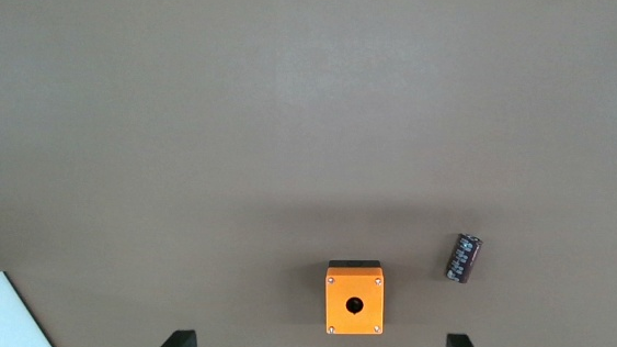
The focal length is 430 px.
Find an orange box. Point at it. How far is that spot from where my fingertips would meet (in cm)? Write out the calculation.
Where the fingertips would meet: at (325, 344), depth ~ 16.4 cm
Orange box: at (354, 281), depth ~ 53.3 cm
Forward = object depth - fingertip depth = 53.3 - 16.4 = 36.9 cm
Right of the fingertips ~ 1.2 cm
Down from the fingertips ~ 5.6 cm
Total distance = sqrt(forward**2 + right**2 + down**2) = sqrt(36.9**2 + 1.2**2 + 5.6**2) = 37.3 cm
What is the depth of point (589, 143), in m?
0.565
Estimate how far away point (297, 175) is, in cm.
57.0
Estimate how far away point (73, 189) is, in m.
0.572
